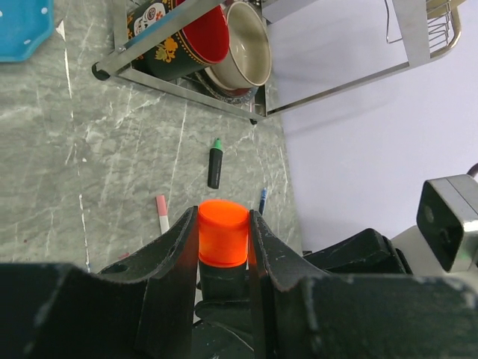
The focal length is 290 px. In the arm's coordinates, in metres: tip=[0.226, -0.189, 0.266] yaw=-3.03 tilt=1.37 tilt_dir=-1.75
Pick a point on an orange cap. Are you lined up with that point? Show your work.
Orange cap: pixel (222, 218)
Going straight down, the gripper lands at: (226, 216)
Offset right in the image ≈ -0.004 m
Offset up in the image ≈ -0.003 m
Image right, in the arm's axes = (cos(yaw), sin(yaw)) = (cos(-3.03), sin(-3.03)) = (-0.994, -0.111)
Image up, in the arm's axes = (-sin(yaw), cos(yaw)) = (0.111, -0.994)
Move = offset right × image right + offset up × image up = -0.004 × (-0.994, -0.111) + (-0.003) × (0.111, -0.994) = (0.004, 0.003) m
Target = tip + move = (0.226, -0.189) + (0.004, 0.003) = (0.230, -0.186) m
Length of the move = √(0.004² + 0.003²) = 0.005 m
Lined up (within 0.02 m)? 0.005 < 0.02, so yes
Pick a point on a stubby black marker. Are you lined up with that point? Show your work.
Stubby black marker: pixel (216, 151)
Going straight down, the gripper lands at: (226, 216)
Offset right in the image ≈ 0.267 m, after correcting for the viewing angle (in raw pixels, the point is left of the landing spot)
Offset up in the image ≈ 0.202 m
Image right, in the arm's axes = (cos(yaw), sin(yaw)) = (cos(-3.03), sin(-3.03)) = (-0.994, -0.111)
Image up, in the arm's axes = (-sin(yaw), cos(yaw)) = (0.111, -0.994)
Move = offset right × image right + offset up × image up = 0.267 × (-0.994, -0.111) + 0.202 × (0.111, -0.994) = (-0.243, -0.230) m
Target = tip + move = (0.226, -0.189) + (-0.243, -0.230) = (-0.017, -0.419) m
Length of the move = √((-0.243)² + (-0.230)²) = 0.335 m
Lined up (within 0.02 m)? 0.335 ≥ 0.02, so no
